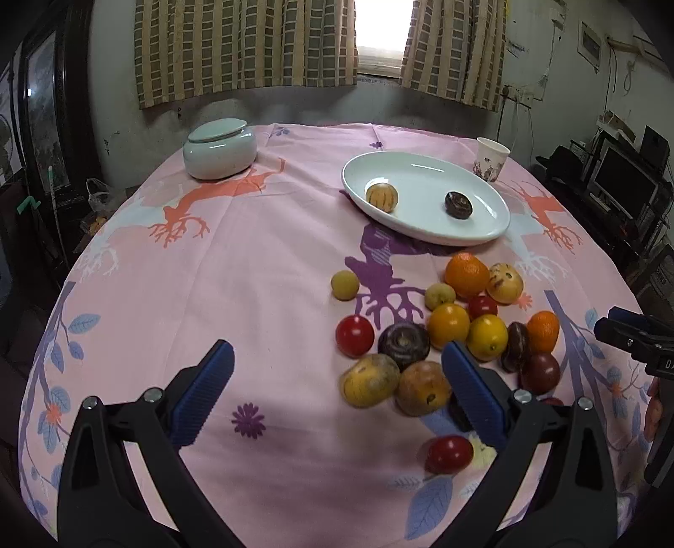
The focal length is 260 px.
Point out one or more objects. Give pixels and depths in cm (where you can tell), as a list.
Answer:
- dark brown round fruit (458, 205): 32.5 cm
- lidded ceramic jar (219, 149): 35.8 cm
- white oval plate (484, 234)
- tan striped fruit (381, 195): 30.9 cm

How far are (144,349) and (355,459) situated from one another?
0.645 ft

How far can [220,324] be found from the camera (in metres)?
0.207

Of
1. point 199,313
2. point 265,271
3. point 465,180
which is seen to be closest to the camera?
point 199,313

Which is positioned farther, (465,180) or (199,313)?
(465,180)

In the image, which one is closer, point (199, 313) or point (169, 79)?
point (199, 313)

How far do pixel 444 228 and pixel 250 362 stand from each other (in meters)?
0.275

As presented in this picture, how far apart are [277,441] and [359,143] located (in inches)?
20.88

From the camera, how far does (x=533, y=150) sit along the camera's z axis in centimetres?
102.1

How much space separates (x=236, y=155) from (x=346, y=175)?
0.628 feet

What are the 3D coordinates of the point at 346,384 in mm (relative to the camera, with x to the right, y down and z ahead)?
(6, 77, 159)

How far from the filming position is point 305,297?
0.236 meters

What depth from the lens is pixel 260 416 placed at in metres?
0.157

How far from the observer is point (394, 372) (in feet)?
0.517

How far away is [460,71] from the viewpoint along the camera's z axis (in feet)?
2.217

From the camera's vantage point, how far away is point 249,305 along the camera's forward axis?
0.737 ft

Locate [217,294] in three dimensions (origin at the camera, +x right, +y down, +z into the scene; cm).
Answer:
(-11.5, 2.6, 22.9)

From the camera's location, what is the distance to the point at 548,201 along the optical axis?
0.403 m
